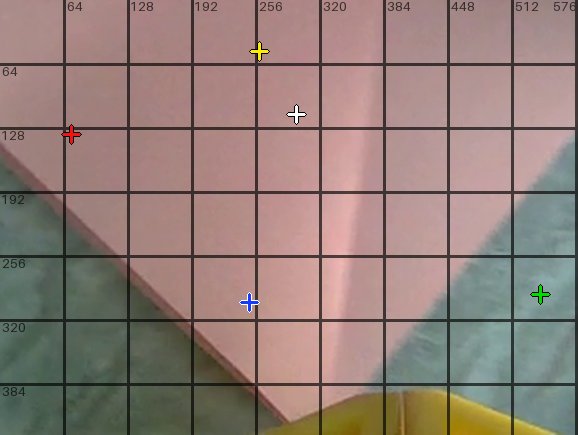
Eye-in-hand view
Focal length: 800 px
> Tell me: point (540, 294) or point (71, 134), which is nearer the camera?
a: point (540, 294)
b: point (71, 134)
b
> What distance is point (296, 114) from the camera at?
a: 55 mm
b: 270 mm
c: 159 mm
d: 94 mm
d
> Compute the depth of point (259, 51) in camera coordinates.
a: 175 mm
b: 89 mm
b
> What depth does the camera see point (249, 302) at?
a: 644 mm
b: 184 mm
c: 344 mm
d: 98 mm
d
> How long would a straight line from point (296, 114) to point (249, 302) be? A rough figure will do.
23 mm
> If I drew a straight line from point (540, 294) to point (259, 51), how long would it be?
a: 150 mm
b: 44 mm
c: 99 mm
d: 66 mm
d
